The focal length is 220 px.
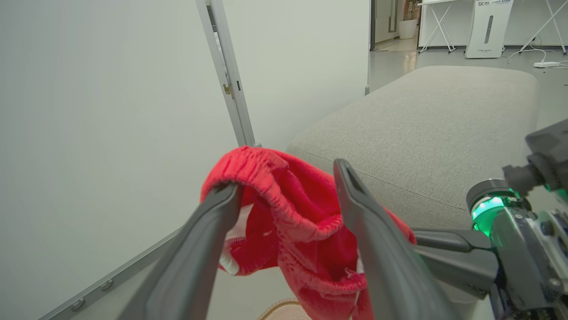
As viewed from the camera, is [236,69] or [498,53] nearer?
[236,69]

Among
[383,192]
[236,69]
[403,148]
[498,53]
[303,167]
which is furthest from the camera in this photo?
[498,53]

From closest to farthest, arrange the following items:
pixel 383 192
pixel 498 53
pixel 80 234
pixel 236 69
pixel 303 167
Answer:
pixel 303 167 → pixel 383 192 → pixel 80 234 → pixel 236 69 → pixel 498 53

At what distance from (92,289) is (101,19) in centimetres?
75.3

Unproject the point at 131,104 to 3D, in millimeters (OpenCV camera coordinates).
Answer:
(-414, -134, 580)

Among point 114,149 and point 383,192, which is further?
point 114,149

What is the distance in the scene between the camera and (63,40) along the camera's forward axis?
0.45 m

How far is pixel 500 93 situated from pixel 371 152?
0.56 metres

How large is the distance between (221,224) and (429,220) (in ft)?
1.44

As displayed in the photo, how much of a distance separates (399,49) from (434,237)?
4.50 metres

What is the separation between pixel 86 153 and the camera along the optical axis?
53.7cm

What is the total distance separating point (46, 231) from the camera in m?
0.51

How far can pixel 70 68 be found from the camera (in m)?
0.48

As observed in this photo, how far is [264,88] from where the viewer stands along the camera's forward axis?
2.826ft

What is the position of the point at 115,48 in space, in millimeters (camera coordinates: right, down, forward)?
(-422, -263, 525)

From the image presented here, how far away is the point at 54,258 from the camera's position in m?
0.54

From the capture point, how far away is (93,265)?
0.61 metres

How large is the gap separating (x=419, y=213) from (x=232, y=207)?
431 millimetres

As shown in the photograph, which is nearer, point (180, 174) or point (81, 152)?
point (81, 152)

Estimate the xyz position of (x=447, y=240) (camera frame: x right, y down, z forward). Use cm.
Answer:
(11.4, 6.0, 14.8)

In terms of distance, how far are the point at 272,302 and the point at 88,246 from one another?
53.9cm

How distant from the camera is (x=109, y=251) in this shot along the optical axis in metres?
0.63

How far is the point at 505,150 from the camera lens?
1.442 feet
